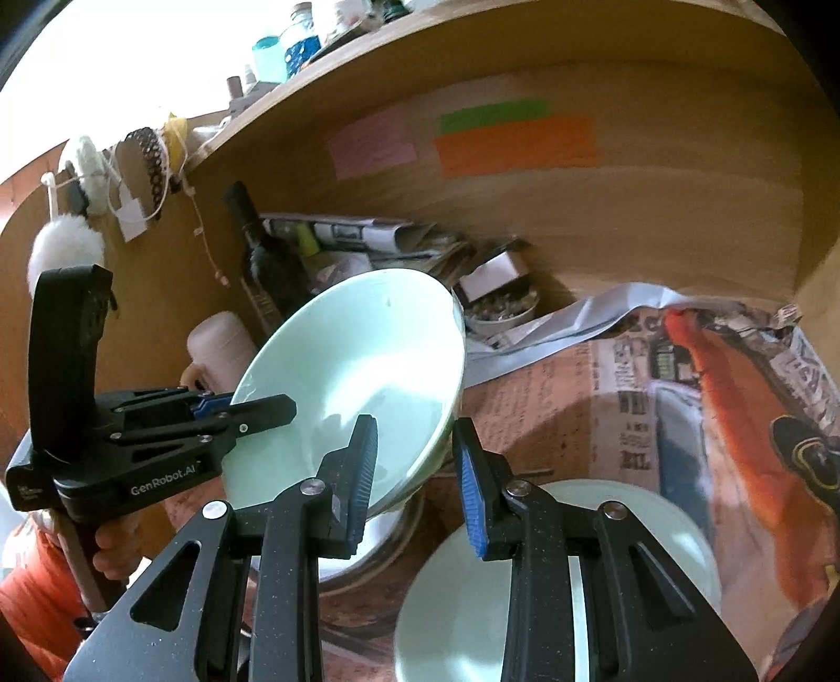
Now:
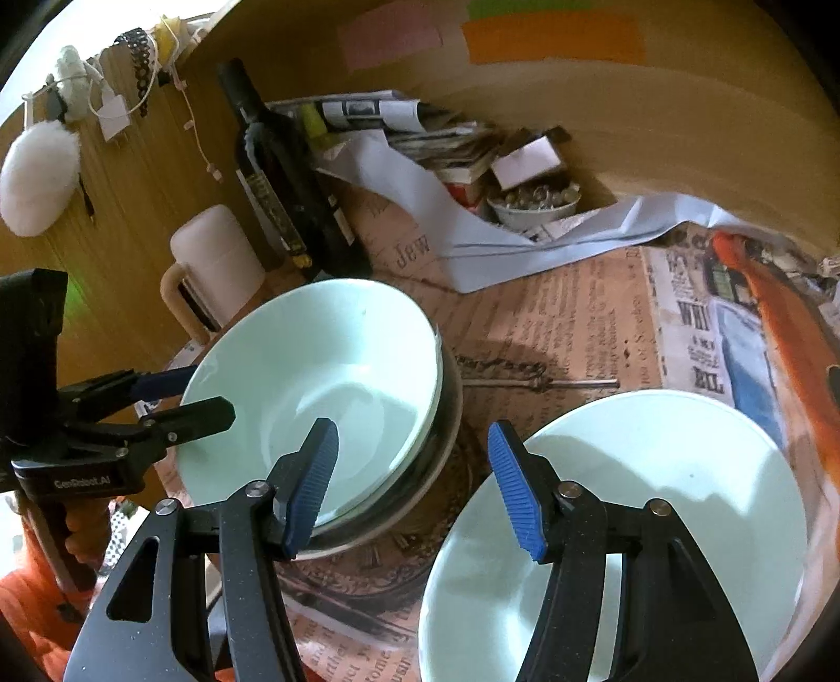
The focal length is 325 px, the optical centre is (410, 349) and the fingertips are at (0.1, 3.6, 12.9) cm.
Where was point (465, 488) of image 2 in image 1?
[429, 552]
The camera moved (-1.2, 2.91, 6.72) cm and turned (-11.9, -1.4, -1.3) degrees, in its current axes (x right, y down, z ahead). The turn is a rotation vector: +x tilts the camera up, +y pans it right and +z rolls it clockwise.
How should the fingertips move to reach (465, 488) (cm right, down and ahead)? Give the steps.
Same point in image 1: (429, 552)
Lens distortion: large, but it has little effect on this depth
With the camera's turn undone = (429, 552) rotated by (11.9, 1.4, 1.3) degrees = (431, 468)
Parallax in x = 431 - 465 = -34 px
Pixels from centre = 431 - 410 = 21 px
Depth = (focal length × move right - pixels from centre × move ahead) / parallax = (325 × (-1.2) - 21 × 6.72) / (-34) = (-390 - 141.12) / (-34) = -531.12 / (-34) = 15.6 cm
Right of the camera ≈ 2.9 cm
Down from the camera ≈ 7.2 cm
Offset = (right, down, depth) - fingertips = (2.9, 7.2, 15.6) - (0.1, 3.6, 12.9) = (2.8, 3.6, 2.7) cm
Would the fingertips close on that exact spot? no
